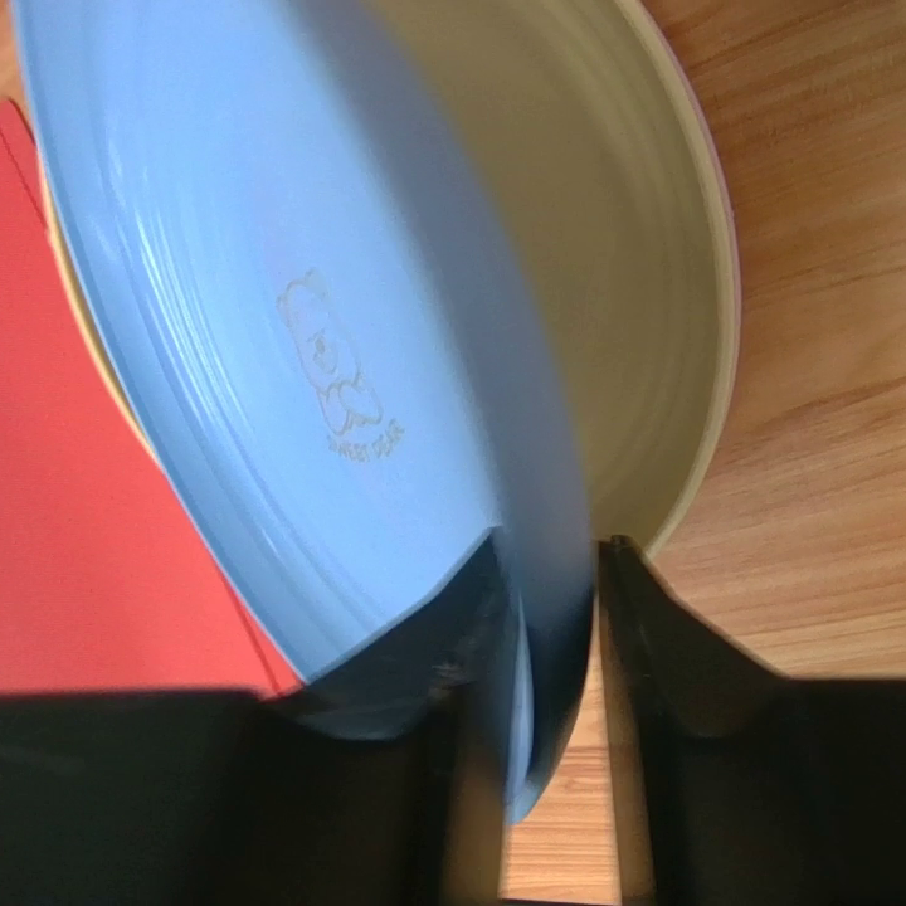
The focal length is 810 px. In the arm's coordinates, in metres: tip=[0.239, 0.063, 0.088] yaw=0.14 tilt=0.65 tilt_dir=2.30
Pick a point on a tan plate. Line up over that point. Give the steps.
Tan plate: pixel (553, 73)
Spot straight below the gripper: (628, 464)
Error right in the image: about -0.024 m
Error up in the image: about 0.084 m
Image right, in the arm's axes = (cos(yaw), sin(yaw)) = (cos(0.14), sin(0.14)) = (0.990, 0.140)
Image up, in the arm's axes = (-sin(yaw), cos(yaw)) = (-0.140, 0.990)
Move = error right * image right + error up * image up = -0.024 * (0.990, 0.140) + 0.084 * (-0.140, 0.990) = (-0.036, 0.080) m
Target = tip + move = (0.239, 0.063) + (-0.036, 0.080) = (0.203, 0.143) m
Distance to move = sqrt((-0.036)^2 + 0.080^2) = 0.088 m
Lined up before moving (within 0.02 m)? 0.088 >= 0.02, so no
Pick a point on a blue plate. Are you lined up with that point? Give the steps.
Blue plate: pixel (307, 291)
Spot straight below the gripper: (628, 464)
Error right in the image: about -0.067 m
Error up in the image: about 0.040 m
Image right, in the arm's axes = (cos(yaw), sin(yaw)) = (cos(0.14), sin(0.14)) = (0.990, 0.140)
Image up, in the arm's axes = (-sin(yaw), cos(yaw)) = (-0.140, 0.990)
Move = error right * image right + error up * image up = -0.067 * (0.990, 0.140) + 0.040 * (-0.140, 0.990) = (-0.072, 0.030) m
Target = tip + move = (0.239, 0.063) + (-0.072, 0.030) = (0.167, 0.093) m
Distance to move = sqrt((-0.072)^2 + 0.030^2) = 0.078 m
Lined up (within 0.02 m)? 0.078 >= 0.02, so no
